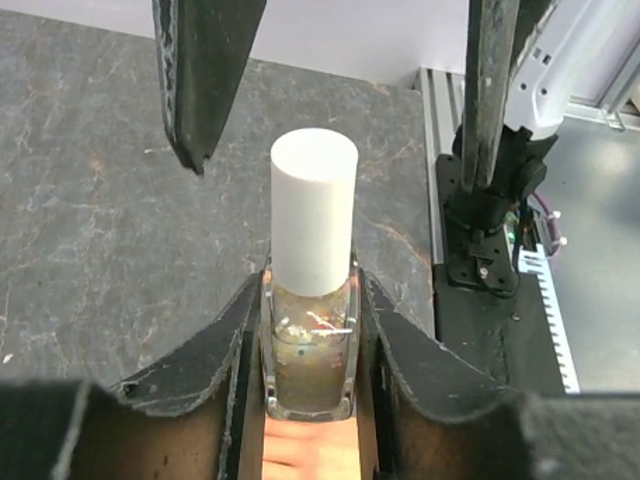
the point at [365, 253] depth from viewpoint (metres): 0.569
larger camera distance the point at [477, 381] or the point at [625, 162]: point at [625, 162]
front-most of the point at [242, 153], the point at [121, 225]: point at [121, 225]
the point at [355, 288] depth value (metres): 0.117
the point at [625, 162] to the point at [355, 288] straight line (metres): 0.769
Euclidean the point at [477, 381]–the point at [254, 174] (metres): 0.549
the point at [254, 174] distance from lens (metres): 0.616
